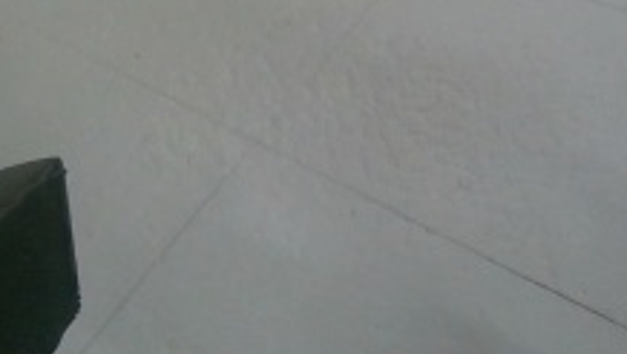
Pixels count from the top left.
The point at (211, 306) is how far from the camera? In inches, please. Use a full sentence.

From the lens, the point at (211, 306) is about 6.1 inches away.

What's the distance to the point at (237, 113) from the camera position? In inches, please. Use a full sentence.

From the viewpoint of this photo, the point at (237, 113) is 7.3 inches away.

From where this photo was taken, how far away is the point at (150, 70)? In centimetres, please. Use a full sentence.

The distance between the lens and the point at (150, 70) is 20.0 centimetres.

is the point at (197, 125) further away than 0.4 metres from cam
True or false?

False.

